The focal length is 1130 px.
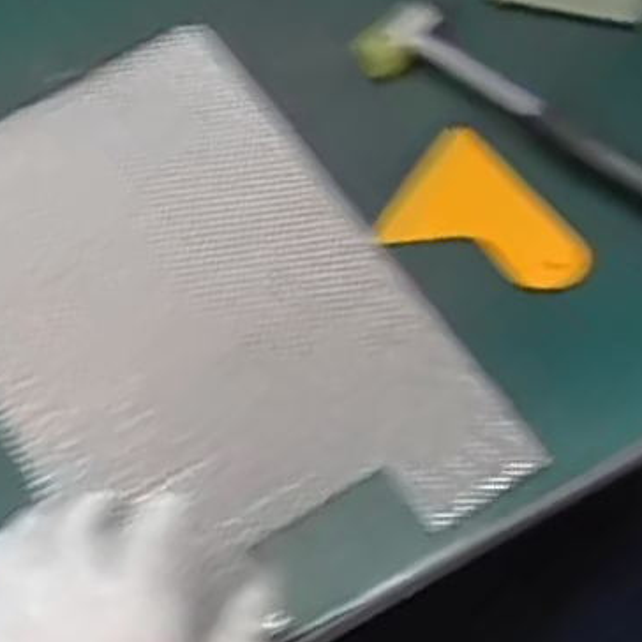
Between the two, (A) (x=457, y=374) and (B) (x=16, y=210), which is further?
(B) (x=16, y=210)

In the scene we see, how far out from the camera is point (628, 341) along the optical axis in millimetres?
549

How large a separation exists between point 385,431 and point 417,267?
0.094 metres

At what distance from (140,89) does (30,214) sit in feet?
0.280

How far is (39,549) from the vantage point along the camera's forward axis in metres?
0.418

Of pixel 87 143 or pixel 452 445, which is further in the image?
pixel 87 143

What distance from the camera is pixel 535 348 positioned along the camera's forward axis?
1.834 ft

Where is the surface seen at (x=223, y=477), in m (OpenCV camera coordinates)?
(-0.045, 0.072, 0.521)

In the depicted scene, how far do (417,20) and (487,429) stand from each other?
0.236 metres

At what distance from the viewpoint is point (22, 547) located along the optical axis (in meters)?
0.421

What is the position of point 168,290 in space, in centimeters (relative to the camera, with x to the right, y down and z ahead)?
(-7.7, -1.5, 57.6)

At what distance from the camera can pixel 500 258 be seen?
569 mm

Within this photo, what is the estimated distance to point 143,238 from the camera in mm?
587

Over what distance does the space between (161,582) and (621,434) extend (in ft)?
0.837

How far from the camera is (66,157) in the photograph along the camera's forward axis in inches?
23.44

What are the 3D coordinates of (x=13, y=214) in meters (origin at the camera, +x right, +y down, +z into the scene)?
(-0.157, -0.054, 0.592)

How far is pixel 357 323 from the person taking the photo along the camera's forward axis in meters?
0.554

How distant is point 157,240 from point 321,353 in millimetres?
106

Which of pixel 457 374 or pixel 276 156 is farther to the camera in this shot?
pixel 276 156

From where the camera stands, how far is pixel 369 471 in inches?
20.32

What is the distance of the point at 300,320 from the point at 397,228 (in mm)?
73
